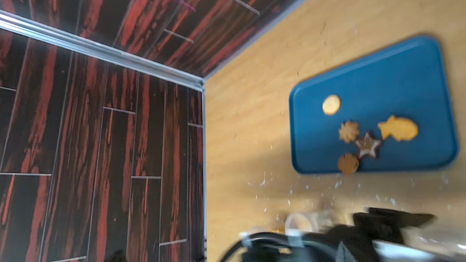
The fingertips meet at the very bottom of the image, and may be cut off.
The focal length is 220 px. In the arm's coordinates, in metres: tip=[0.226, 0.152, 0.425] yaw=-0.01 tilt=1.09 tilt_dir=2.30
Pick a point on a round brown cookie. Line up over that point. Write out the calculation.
Round brown cookie: pixel (347, 163)
Going straight down, the gripper lands at: (444, 214)
Offset right in the picture ≈ -0.131 m
Offset up in the picture ≈ 0.086 m
Picture right, in the arm's axes = (cos(yaw), sin(yaw)) = (cos(-0.01), sin(-0.01)) = (1.000, -0.010)
Picture up, in the arm's axes = (-sin(yaw), cos(yaw)) = (0.010, 1.000)
Move = offset right × picture right + offset up × picture up = -0.131 × (1.000, -0.010) + 0.086 × (0.010, 1.000) = (-0.130, 0.087) m
Target = tip + move = (0.226, 0.152) + (-0.130, 0.087) = (0.096, 0.239) m
Length of the move = √((-0.130)² + 0.087²) = 0.156 m
Lined up already (within 0.02 m)? 0.156 ≥ 0.02, so no
